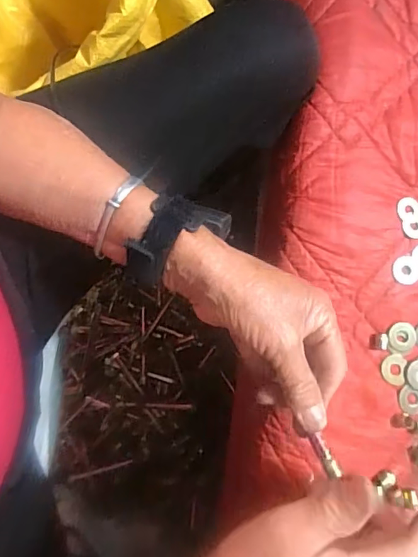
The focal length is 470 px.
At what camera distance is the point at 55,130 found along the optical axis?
1.056ft

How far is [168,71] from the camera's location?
0.36 m

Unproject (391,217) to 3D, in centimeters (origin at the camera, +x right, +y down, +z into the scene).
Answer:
(15.3, -5.6, 39.0)

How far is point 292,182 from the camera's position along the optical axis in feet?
1.29

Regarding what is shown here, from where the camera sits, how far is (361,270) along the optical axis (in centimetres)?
38.8

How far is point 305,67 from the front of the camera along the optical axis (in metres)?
0.34

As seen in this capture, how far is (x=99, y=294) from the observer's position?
0.70 m

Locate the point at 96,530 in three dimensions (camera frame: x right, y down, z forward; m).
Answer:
(-0.159, 0.330, 0.762)

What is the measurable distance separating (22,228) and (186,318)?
1.094 feet

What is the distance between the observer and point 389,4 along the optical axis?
1.258 ft

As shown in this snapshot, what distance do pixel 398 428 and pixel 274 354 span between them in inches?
6.07

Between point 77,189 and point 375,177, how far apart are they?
245 millimetres

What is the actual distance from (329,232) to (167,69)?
19.0 cm

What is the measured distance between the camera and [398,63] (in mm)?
387

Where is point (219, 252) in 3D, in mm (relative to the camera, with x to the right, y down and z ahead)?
(7, -21, 309)

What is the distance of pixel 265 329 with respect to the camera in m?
0.30

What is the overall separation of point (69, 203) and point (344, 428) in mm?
263
